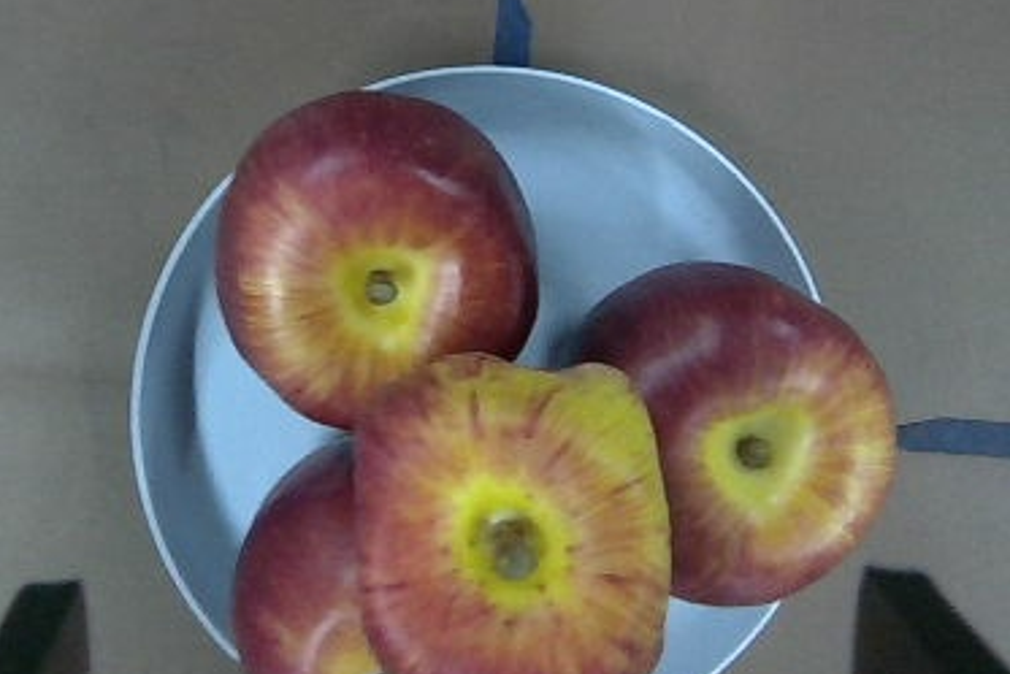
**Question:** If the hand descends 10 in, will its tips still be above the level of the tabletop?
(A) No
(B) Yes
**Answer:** (A)

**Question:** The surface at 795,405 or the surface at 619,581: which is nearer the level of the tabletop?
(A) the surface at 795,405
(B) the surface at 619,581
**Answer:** (A)

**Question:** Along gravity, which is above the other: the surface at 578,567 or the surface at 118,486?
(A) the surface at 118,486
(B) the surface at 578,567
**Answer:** (B)

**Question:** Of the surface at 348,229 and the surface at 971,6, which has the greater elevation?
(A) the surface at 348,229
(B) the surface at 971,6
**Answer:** (A)

